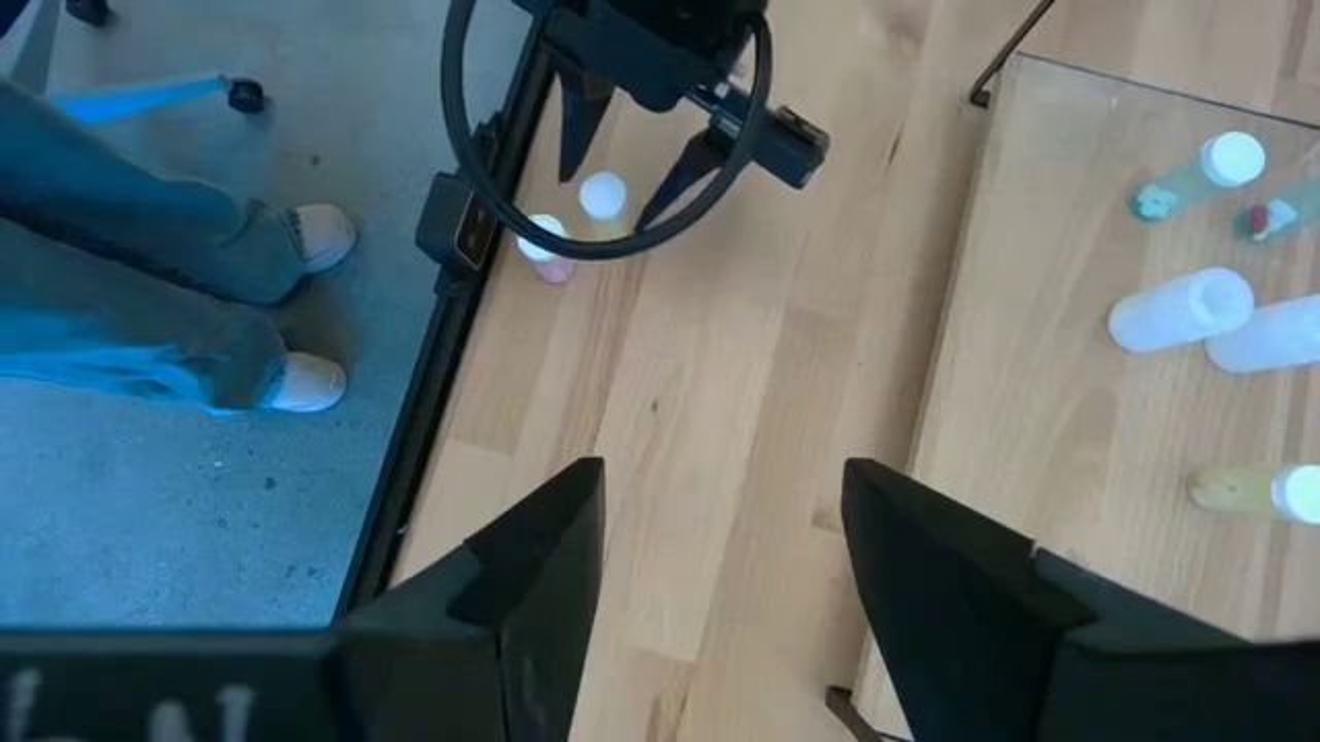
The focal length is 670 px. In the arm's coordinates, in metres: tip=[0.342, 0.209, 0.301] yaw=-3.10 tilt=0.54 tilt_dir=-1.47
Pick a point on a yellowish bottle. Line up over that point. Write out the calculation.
Yellowish bottle: pixel (1248, 491)
Going straight down, the gripper lands at: (693, 490)
Offset right in the image: about 0.277 m
Offset up in the image: about -0.001 m
Image right, in the arm's axes = (cos(yaw), sin(yaw)) = (cos(-3.10), sin(-3.10)) = (-0.999, -0.042)
Image up, in the arm's axes = (-sin(yaw), cos(yaw)) = (0.042, -0.999)
Move = offset right * image right + offset up * image up = 0.277 * (-0.999, -0.042) + (-0.001) * (0.042, -0.999) = (-0.277, -0.011) m
Goal = tip + move = (0.342, 0.209) + (-0.277, -0.011) = (0.065, 0.198) m
Distance to move = sqrt((-0.277)^2 + (-0.011)^2) = 0.277 m
Lined up to begin with (within 0.02 m)? 0.277 >= 0.02, so no
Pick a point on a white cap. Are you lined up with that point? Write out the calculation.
White cap: pixel (1234, 151)
Going straight down, the gripper lands at: (693, 490)
Offset right in the image: about 0.272 m
Offset up in the image: about 0.169 m
Image right, in the arm's axes = (cos(yaw), sin(yaw)) = (cos(-3.10), sin(-3.10)) = (-0.999, -0.042)
Image up, in the arm's axes = (-sin(yaw), cos(yaw)) = (0.042, -0.999)
Move = offset right * image right + offset up * image up = 0.272 * (-0.999, -0.042) + 0.169 * (0.042, -0.999) = (-0.265, -0.180) m
Goal = tip + move = (0.342, 0.209) + (-0.265, -0.180) = (0.077, 0.029) m
Distance to move = sqrt((-0.265)^2 + (-0.180)^2) = 0.320 m
Lined up (within 0.02 m)? 0.320 >= 0.02, so no
